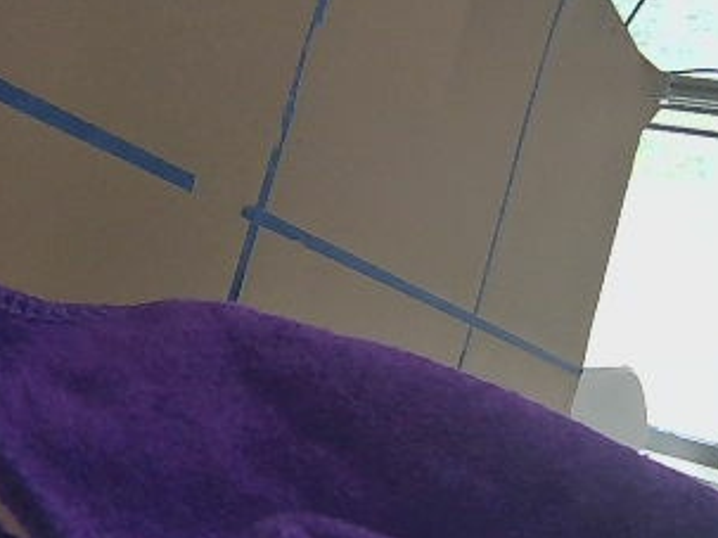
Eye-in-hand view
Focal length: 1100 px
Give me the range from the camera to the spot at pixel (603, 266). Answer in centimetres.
140.2 cm.
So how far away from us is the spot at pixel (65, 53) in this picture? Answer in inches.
20.9 in.
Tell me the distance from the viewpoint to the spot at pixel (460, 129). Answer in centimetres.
94.7 cm.
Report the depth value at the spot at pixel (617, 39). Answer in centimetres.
126.8 cm.
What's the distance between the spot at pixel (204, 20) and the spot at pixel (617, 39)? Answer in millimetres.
767 mm.
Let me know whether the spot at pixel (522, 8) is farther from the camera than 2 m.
No.
